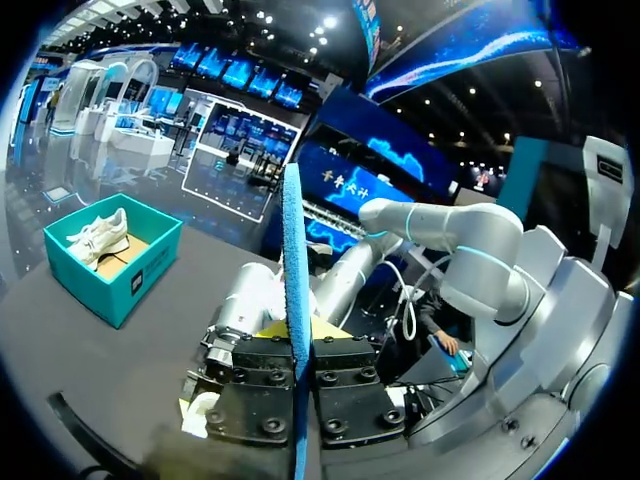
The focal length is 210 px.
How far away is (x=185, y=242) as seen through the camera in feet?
2.411

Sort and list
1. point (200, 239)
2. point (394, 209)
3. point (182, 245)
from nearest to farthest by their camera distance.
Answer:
point (394, 209), point (182, 245), point (200, 239)

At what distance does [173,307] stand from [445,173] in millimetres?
2970

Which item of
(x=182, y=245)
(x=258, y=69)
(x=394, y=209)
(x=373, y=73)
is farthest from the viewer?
(x=258, y=69)

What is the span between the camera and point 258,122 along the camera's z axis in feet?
17.306

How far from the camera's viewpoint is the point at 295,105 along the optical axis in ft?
17.280

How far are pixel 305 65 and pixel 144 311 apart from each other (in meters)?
6.802

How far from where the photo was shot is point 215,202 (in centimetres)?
388.4

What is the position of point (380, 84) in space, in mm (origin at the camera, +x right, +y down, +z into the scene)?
(1698, -3881, 4066)

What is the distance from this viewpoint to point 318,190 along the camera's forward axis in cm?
234.6

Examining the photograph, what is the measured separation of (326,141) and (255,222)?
2.333 metres

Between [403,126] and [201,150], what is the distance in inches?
202.42

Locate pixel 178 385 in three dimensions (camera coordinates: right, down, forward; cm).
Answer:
(-26.8, 29.2, 28.2)

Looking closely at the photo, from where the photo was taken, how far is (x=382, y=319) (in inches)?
94.78

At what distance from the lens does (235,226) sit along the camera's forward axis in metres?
3.457

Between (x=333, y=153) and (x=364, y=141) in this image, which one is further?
(x=333, y=153)

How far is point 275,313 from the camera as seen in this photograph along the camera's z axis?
41.9cm

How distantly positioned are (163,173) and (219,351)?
4.821 meters

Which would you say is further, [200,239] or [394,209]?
[200,239]

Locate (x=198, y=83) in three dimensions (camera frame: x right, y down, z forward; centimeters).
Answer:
(-349.9, -477.6, 445.4)

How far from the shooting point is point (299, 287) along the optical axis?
0.277ft

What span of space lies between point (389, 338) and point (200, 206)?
3.579m

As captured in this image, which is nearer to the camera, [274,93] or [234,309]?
[234,309]
